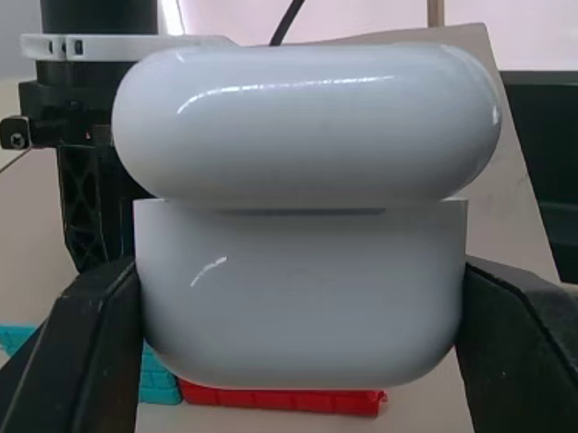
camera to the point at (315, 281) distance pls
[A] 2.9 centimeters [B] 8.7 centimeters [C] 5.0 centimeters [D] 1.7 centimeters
[B]
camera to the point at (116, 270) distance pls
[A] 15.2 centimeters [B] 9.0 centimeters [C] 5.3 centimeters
[B]
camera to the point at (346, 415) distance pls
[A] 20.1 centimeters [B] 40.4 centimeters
[A]
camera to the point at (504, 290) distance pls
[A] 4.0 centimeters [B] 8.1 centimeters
[B]
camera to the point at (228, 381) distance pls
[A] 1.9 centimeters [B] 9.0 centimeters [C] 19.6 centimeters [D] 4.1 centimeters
[B]
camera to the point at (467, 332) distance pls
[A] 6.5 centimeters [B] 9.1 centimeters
[B]
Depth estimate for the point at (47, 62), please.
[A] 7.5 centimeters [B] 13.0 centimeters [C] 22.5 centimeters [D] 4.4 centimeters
[C]
